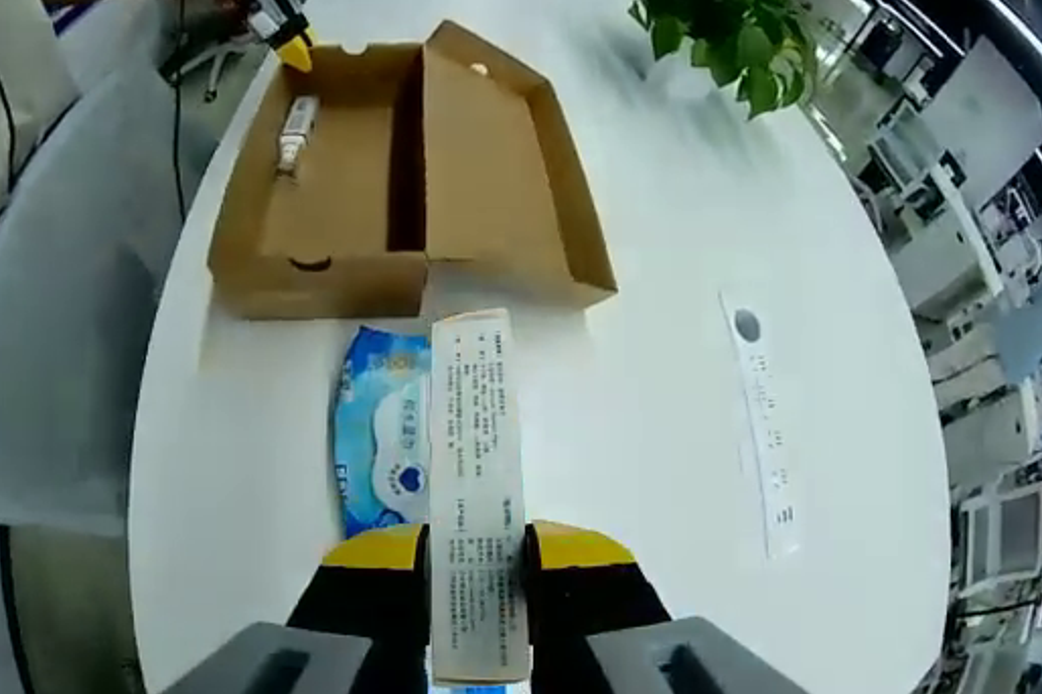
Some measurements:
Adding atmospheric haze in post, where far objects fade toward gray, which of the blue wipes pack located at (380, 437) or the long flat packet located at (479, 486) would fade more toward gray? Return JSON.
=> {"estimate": "the blue wipes pack"}
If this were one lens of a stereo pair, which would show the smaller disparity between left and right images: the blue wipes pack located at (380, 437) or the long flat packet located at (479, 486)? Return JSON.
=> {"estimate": "the blue wipes pack"}
